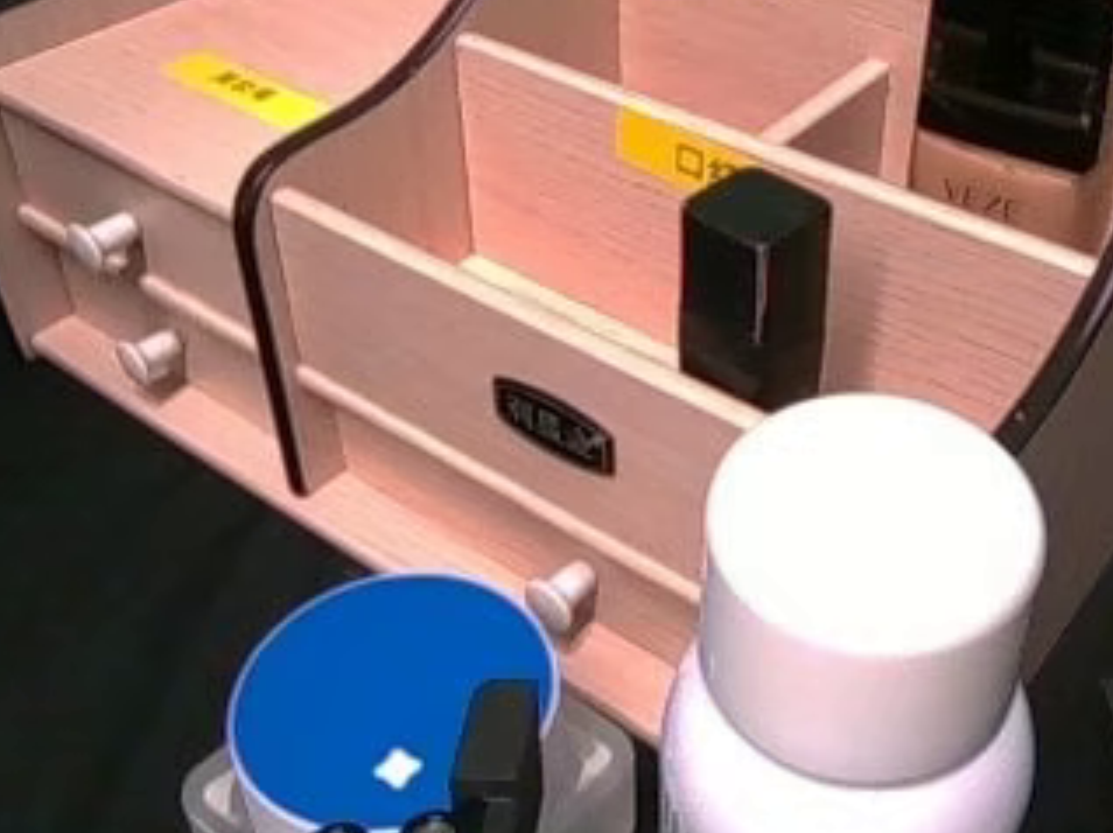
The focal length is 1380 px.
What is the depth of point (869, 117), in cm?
32.4
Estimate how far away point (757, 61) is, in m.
0.345
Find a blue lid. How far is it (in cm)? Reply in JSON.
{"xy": [348, 715], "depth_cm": 22.4}
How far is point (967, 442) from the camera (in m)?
0.146
